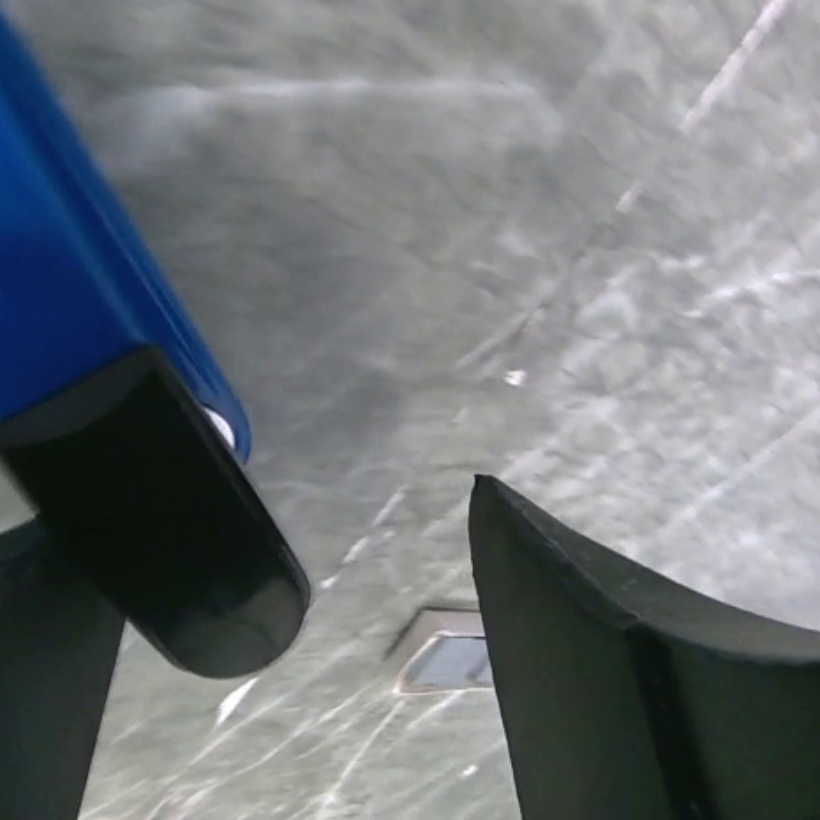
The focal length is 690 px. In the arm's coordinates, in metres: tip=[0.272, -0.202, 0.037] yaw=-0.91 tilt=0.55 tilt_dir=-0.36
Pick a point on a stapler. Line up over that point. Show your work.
Stapler: pixel (4, 238)
Where the gripper would land: (260, 417)
Offset right in the picture ≈ -0.045 m
Offset up in the picture ≈ 0.064 m
Picture right, in the arm's axes = (cos(yaw), sin(yaw)) = (cos(-0.91), sin(-0.91)) = (0.614, -0.790)
Picture up, in the arm's axes = (-sin(yaw), cos(yaw)) = (0.790, 0.614)
Move = offset right × picture right + offset up × picture up = -0.045 × (0.614, -0.790) + 0.064 × (0.790, 0.614) = (0.023, 0.075) m
Goal = tip + move = (0.272, -0.202) + (0.023, 0.075) = (0.295, -0.127) m
Length of the move = √(0.023² + 0.075²) = 0.078 m
Lined up already (within 0.02 m)? 0.078 ≥ 0.02, so no
